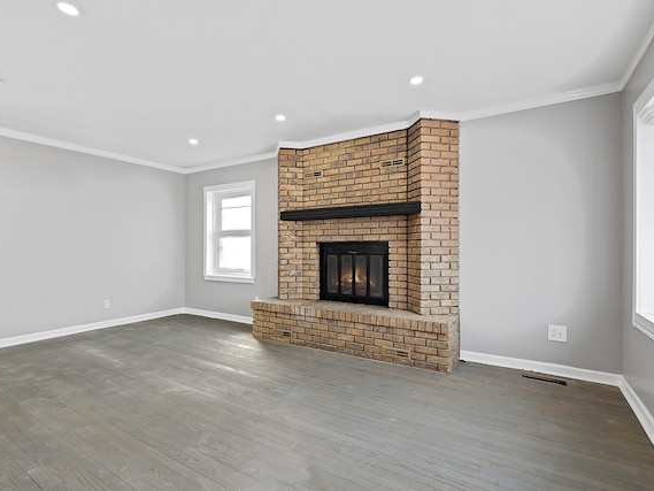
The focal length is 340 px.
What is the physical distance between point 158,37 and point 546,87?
3.07m

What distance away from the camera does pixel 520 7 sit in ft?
6.47

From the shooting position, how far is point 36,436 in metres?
2.00

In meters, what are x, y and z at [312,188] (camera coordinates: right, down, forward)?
(-0.20, -0.75, 4.43)

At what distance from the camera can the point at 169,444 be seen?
1.96 metres

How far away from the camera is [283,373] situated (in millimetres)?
3087

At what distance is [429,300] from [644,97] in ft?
7.25

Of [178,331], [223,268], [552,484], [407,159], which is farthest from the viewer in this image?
[223,268]

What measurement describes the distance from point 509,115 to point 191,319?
4.98m

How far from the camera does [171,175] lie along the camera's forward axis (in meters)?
5.62

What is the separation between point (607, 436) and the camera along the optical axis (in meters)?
2.13

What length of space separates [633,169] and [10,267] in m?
6.09

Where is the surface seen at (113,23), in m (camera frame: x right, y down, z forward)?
(-1.30, -1.34, 2.01)

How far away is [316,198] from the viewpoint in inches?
173

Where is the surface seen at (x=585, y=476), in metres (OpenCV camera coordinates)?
(1.30, 1.17, 1.77)

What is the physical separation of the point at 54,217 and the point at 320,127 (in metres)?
3.54

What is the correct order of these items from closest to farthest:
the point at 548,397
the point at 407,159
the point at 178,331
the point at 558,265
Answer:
the point at 548,397 < the point at 558,265 < the point at 407,159 < the point at 178,331

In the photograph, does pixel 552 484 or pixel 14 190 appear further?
pixel 14 190

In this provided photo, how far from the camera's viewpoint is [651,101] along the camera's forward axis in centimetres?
225

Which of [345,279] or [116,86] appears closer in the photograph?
[116,86]

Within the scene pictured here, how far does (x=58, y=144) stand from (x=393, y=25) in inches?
172

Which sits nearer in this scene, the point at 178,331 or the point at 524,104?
the point at 524,104

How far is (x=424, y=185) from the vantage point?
11.5 ft
